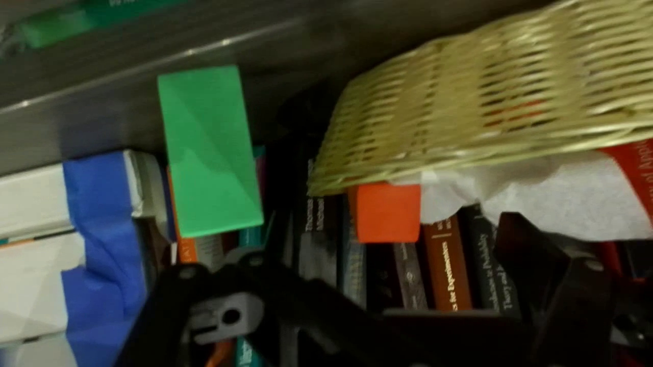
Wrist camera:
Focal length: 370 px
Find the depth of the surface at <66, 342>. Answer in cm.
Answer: 28.0
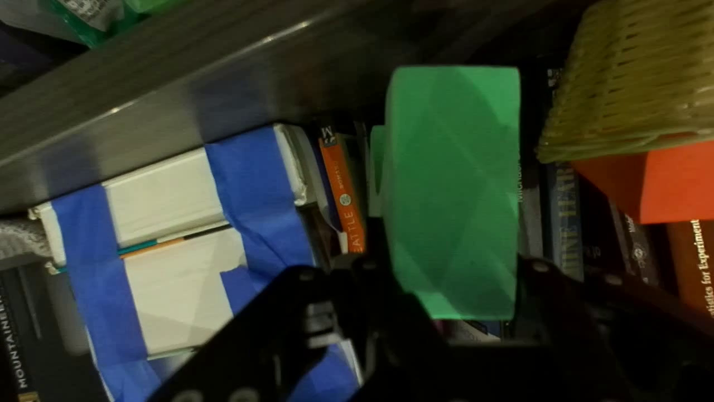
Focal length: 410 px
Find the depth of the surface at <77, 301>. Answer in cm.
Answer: 28.9
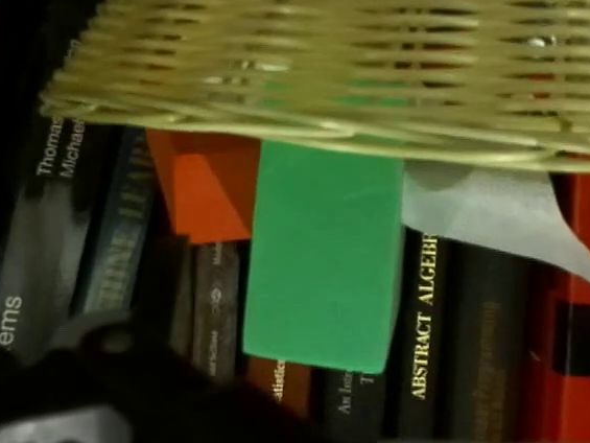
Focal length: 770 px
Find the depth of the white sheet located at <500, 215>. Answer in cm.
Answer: 22.5
